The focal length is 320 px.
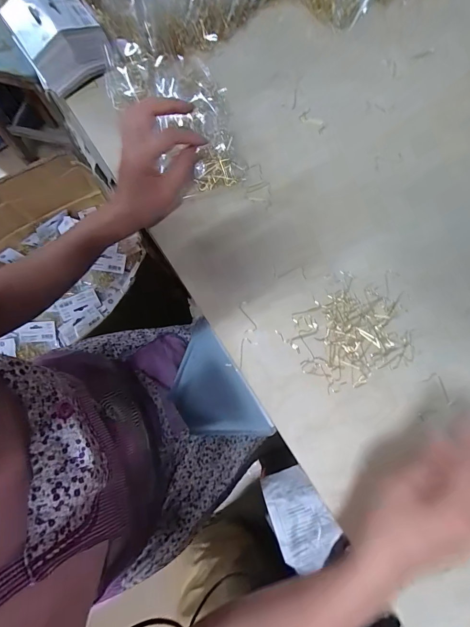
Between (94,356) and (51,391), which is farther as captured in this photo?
(94,356)

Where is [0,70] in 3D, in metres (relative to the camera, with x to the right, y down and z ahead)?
(-0.598, -0.622, 0.807)

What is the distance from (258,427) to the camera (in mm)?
367

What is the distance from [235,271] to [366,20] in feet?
1.47

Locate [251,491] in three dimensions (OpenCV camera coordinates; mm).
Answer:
(47, 511, 953)

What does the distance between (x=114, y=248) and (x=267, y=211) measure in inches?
21.83

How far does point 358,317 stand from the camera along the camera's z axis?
0.37 meters

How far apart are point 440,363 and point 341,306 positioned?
4.77 inches

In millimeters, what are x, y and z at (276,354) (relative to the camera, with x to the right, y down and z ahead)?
(46, 45, 358)

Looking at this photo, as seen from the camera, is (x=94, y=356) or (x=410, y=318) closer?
(x=410, y=318)

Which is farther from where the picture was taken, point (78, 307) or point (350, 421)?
point (78, 307)

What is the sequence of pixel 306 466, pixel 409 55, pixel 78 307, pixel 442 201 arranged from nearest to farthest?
1. pixel 306 466
2. pixel 442 201
3. pixel 409 55
4. pixel 78 307

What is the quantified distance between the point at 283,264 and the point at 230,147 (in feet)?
0.55

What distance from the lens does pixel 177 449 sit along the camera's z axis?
0.51 meters

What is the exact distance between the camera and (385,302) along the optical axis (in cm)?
37.0

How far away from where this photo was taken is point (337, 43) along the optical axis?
1.537ft

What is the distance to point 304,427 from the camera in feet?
1.12

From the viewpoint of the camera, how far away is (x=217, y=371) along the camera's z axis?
0.38 m

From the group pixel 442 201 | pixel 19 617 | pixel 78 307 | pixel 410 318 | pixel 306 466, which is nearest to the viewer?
pixel 19 617

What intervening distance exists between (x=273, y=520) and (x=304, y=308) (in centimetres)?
40.8

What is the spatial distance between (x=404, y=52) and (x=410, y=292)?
37.1 cm

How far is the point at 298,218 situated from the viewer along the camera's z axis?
39.1 cm

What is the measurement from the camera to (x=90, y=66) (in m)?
0.42
